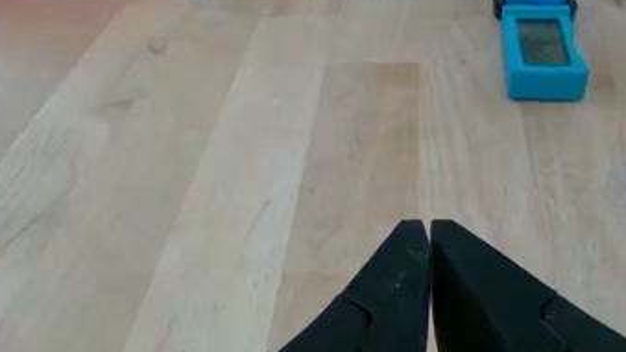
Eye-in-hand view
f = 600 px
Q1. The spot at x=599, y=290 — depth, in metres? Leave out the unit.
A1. 0.194

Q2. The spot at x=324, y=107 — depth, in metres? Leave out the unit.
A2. 0.283

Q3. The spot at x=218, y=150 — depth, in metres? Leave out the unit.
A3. 0.271

